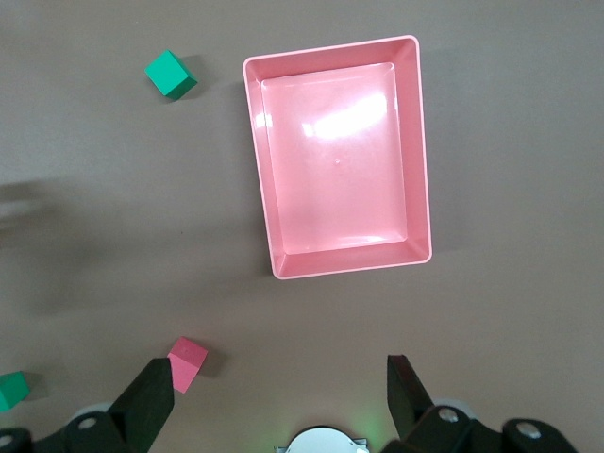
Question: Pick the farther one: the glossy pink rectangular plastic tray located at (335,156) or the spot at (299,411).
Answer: the spot at (299,411)

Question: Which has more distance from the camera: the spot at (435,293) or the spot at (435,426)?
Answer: the spot at (435,293)

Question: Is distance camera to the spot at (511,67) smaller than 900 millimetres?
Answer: yes

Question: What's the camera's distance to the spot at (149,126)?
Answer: 613 millimetres

